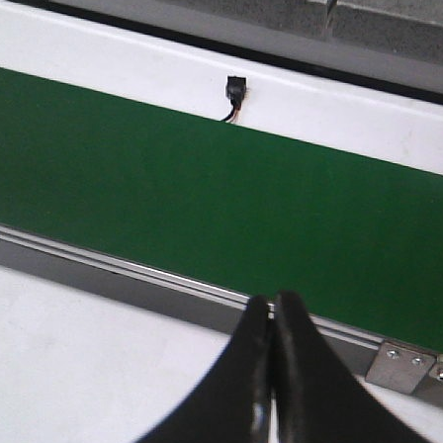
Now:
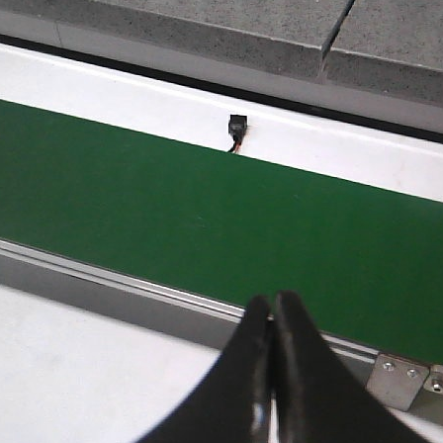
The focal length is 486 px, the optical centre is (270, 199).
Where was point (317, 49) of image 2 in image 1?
[322, 4]
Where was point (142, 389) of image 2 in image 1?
[140, 371]
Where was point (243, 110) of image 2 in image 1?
[241, 70]
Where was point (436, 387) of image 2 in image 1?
[442, 376]
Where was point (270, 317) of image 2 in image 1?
on the gripper
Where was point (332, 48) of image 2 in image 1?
[338, 3]
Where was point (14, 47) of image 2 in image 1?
out of view
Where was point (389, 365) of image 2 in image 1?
[393, 353]
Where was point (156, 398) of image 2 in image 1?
[154, 380]
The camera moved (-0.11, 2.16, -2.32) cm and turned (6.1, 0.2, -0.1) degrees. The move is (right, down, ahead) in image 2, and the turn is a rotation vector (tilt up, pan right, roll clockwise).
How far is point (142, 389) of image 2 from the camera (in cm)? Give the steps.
Same point in image 1: (140, 371)
Lens distortion: small
Without the rotation = (140, 371) rotated by (-6.1, -0.2, 0.1) degrees = (132, 432)
Parallax in y = 432 - 389 = 43 px
Pixels from centre = 432 - 199 = 233 px
Depth = (focal length × move down - pixels from centre × move ahead) / parallax = (486 × 2.16 - 233 × (-2.32)) / 43 = (1049.76 - (-540.56)) / 43 = 1590.32 / 43 = 37.0 cm
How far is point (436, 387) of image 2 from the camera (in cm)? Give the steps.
Same point in image 1: (442, 376)
Lens distortion: small
Without the rotation = (442, 376) rotated by (-6.1, -0.2, 0.1) degrees = (448, 437)
Parallax in y = 437 - 387 = 50 px
Pixels from centre = 437 - 199 = 238 px
Depth = (focal length × move down - pixels from centre × move ahead) / parallax = (486 × 2.16 - 238 × (-2.32)) / 50 = (1049.76 - (-552.16)) / 50 = 1601.92 / 50 = 32.0 cm
